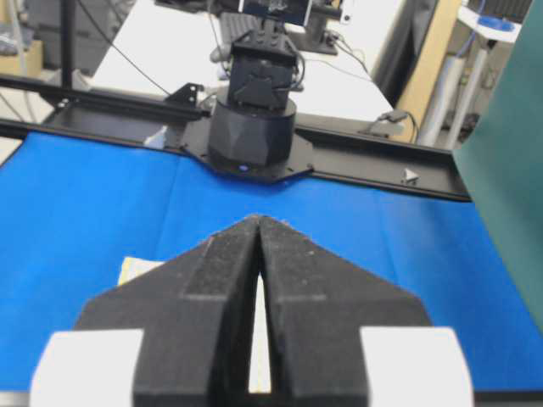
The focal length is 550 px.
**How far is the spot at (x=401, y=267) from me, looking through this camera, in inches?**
26.7 in

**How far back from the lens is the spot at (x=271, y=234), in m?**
0.133 m

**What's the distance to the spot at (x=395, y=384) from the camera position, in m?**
0.078 m

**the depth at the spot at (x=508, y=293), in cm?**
67.1 cm

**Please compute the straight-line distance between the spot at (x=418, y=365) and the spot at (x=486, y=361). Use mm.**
545 mm

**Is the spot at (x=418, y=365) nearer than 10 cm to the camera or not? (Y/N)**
Y

